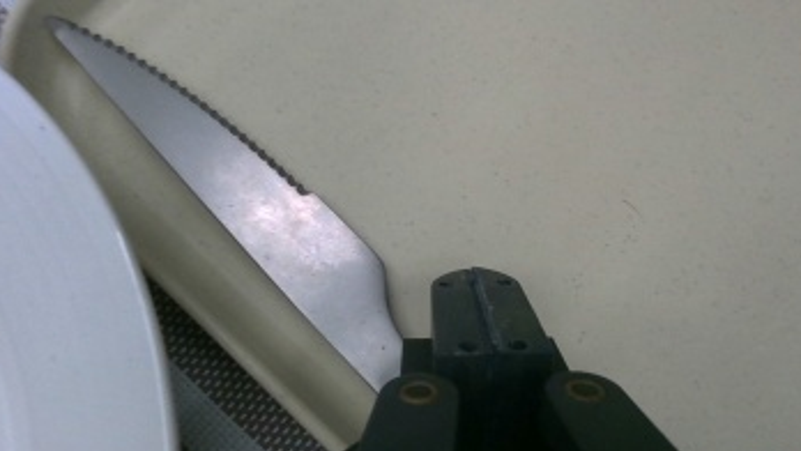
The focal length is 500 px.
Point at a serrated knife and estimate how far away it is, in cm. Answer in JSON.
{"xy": [295, 238], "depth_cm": 11.5}
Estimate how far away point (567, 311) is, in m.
0.116
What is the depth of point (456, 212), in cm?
11.9
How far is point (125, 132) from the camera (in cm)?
12.0
